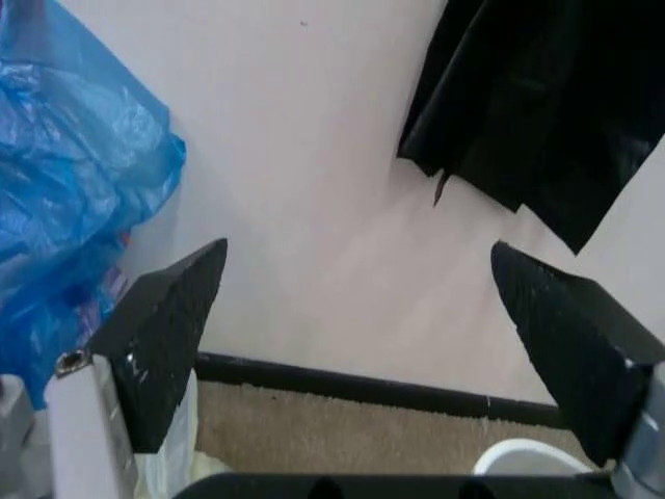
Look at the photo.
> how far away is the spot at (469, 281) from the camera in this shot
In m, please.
About 0.582 m
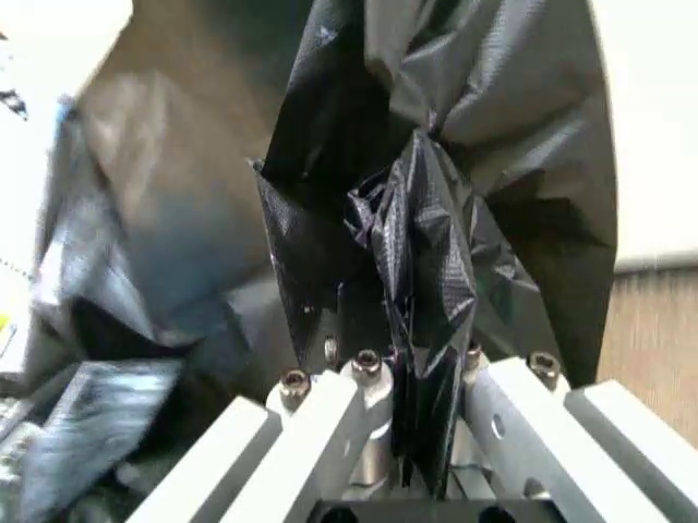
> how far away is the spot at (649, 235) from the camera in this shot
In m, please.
About 0.530 m
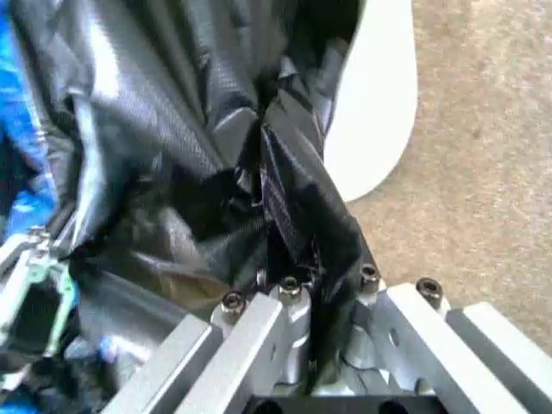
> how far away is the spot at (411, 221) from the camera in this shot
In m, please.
About 0.358 m
